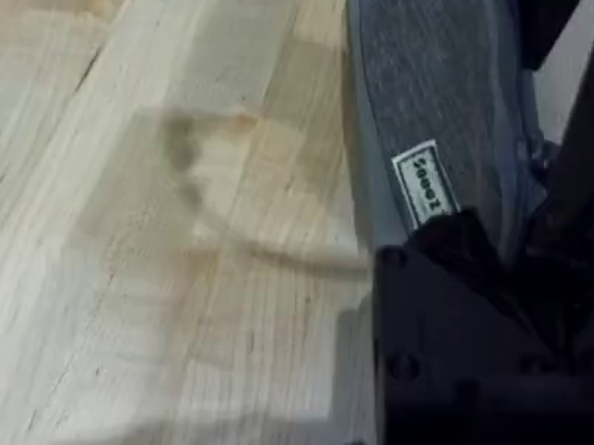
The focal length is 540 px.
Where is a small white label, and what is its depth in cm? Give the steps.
Pixel: (422, 186)
Edges: (401, 191), (446, 175)
Span in the image = √((446 - 401)² + (191 - 175)²) = 48 px
Actual span ≈ 1.9 cm
Depth = focal length · actual span / span in the image = 540 · 1.9 / 48 = 21.4 cm
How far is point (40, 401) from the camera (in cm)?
20.1
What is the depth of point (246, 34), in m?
0.302
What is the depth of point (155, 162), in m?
0.255
